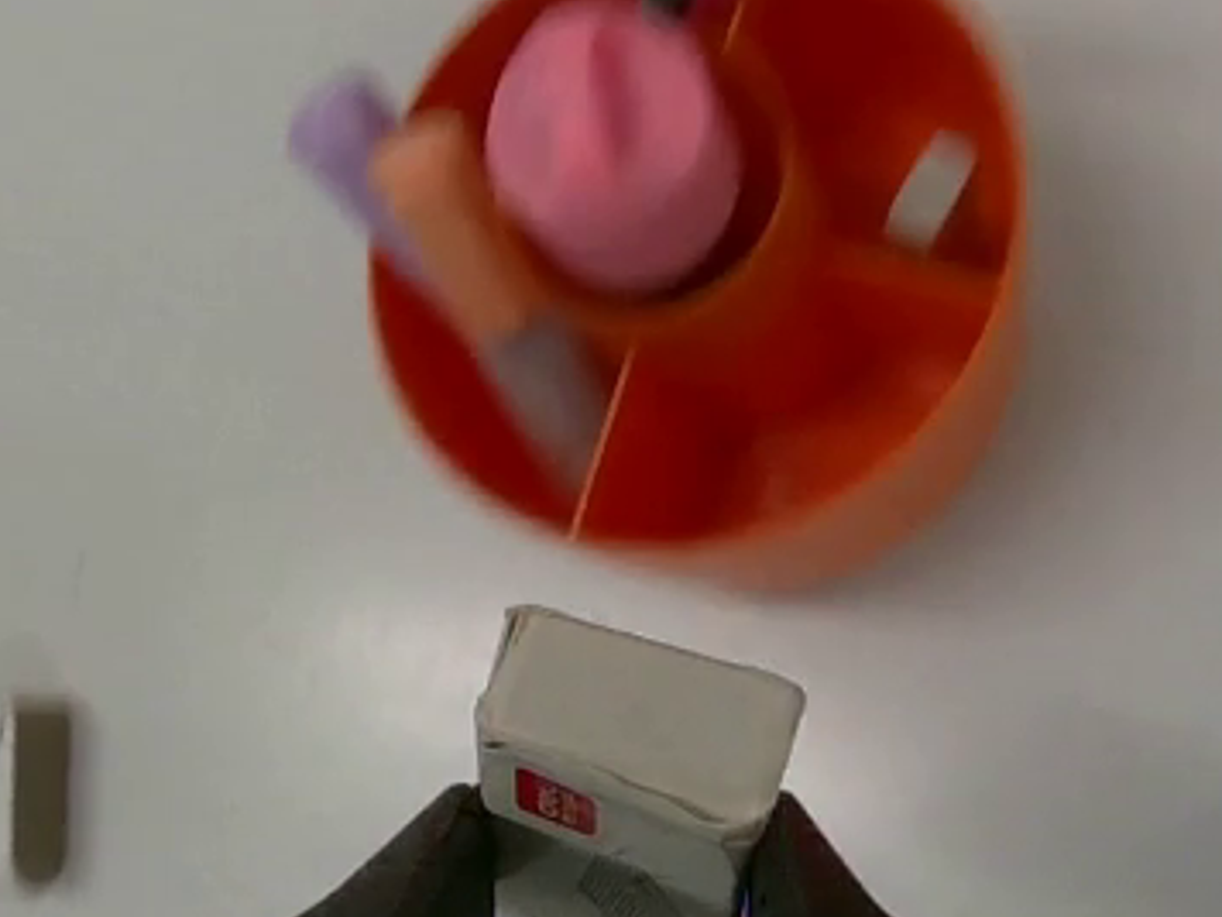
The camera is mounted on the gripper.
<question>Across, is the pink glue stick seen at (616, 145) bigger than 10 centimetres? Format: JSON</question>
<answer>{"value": false}</answer>
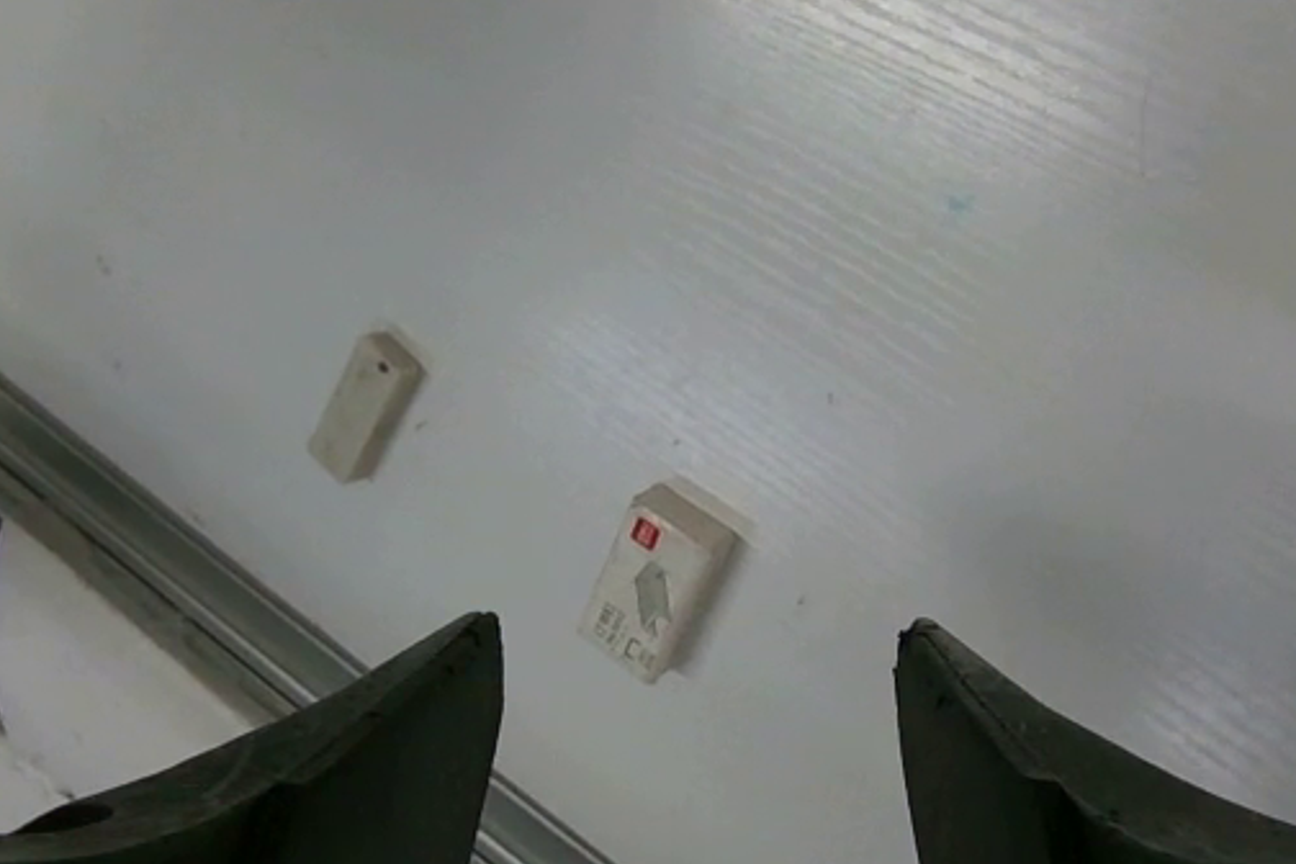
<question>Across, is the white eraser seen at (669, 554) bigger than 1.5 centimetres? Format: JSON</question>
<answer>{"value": true}</answer>
